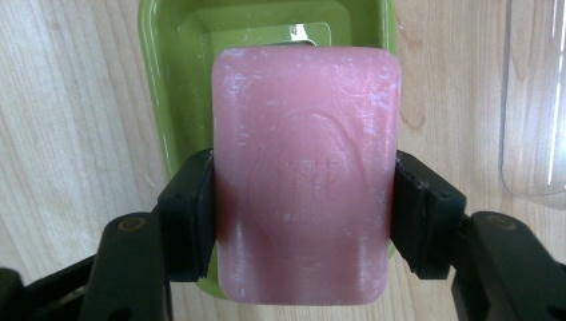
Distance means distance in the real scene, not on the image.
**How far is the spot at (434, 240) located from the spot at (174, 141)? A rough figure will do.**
9 centimeters.

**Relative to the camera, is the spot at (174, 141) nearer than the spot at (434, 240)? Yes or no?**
No.

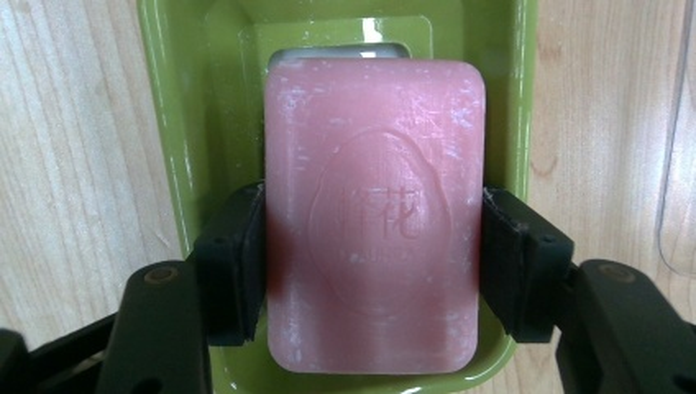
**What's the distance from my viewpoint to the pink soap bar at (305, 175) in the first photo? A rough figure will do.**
8 centimeters.

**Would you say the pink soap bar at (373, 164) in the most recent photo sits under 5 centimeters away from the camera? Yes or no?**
No.

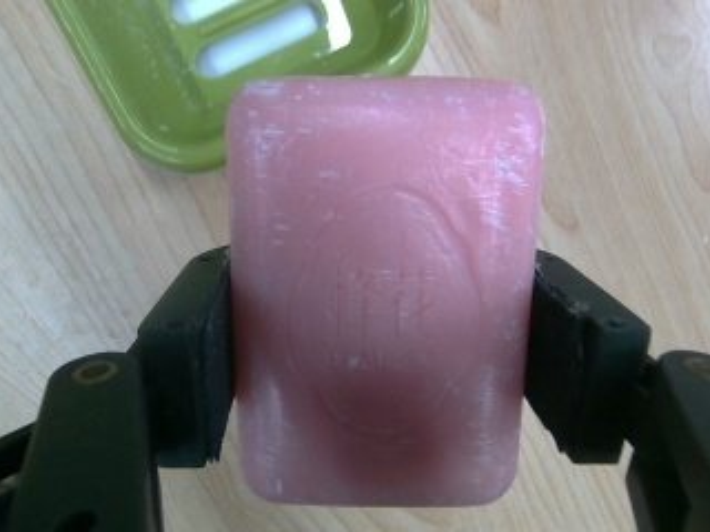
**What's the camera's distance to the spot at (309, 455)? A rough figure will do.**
8 centimeters.

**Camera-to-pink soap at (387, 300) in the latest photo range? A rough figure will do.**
8 centimeters.

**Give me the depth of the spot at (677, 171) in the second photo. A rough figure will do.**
14 centimeters.

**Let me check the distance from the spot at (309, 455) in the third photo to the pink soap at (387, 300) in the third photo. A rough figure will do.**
3 centimeters.

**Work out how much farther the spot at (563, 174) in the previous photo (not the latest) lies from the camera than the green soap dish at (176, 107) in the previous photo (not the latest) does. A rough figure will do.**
5 centimeters.

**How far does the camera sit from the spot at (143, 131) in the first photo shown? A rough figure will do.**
14 centimeters.

